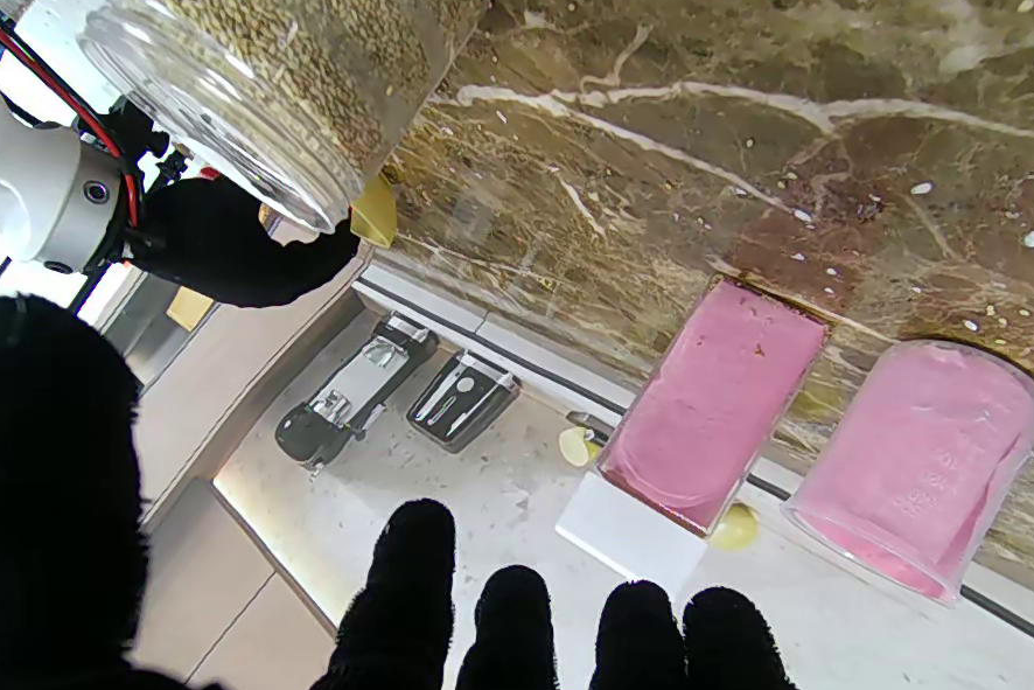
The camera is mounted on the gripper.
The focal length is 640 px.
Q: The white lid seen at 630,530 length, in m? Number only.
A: 0.056
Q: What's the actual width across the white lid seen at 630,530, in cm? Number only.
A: 2.9
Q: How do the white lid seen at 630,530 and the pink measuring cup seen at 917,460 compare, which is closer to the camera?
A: pink measuring cup
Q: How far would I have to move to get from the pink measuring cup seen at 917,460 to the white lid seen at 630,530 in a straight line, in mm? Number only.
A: 103
